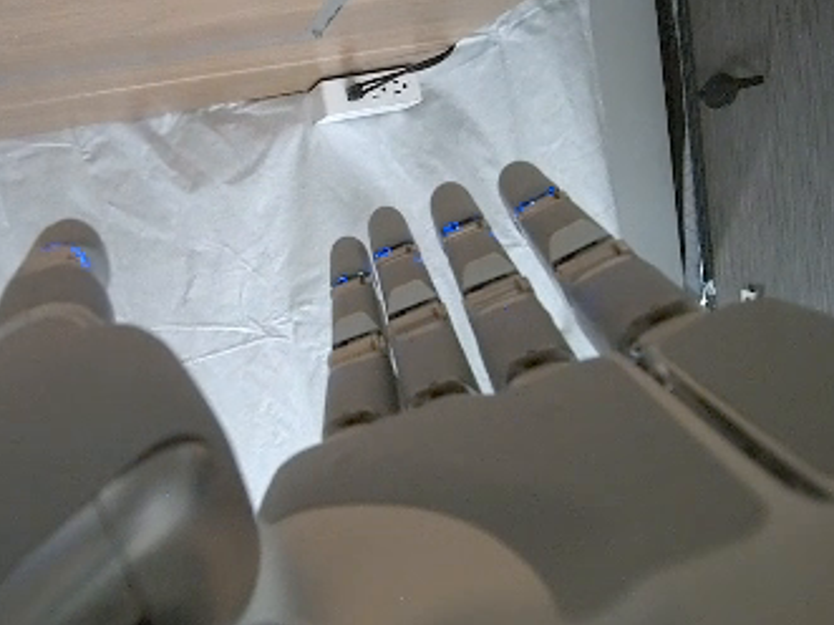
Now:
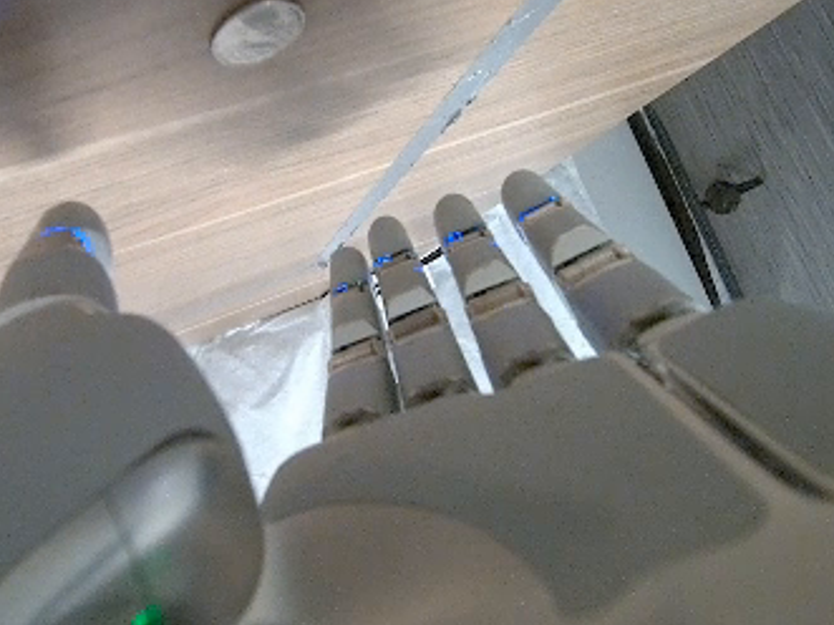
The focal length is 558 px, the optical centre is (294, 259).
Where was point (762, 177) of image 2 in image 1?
[764, 76]
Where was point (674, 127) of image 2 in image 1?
[698, 6]
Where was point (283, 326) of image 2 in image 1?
[266, 111]
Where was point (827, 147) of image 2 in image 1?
out of view
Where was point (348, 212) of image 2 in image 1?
out of view
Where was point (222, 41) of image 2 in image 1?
out of view
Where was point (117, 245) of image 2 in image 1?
out of view
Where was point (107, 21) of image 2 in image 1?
out of view
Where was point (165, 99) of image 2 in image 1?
out of view
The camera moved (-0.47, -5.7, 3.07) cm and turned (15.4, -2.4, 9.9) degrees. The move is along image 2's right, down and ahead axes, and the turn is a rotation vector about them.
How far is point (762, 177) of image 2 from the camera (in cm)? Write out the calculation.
Match in image 1: (764, 76)
Lens distortion: small, but non-square pixels can throw off triangulation
Depth ≈ 151.8 cm
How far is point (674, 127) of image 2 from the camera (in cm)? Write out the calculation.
Match in image 1: (698, 6)
Lens distortion: small, but non-square pixels can throw off triangulation
Depth ≈ 173.5 cm
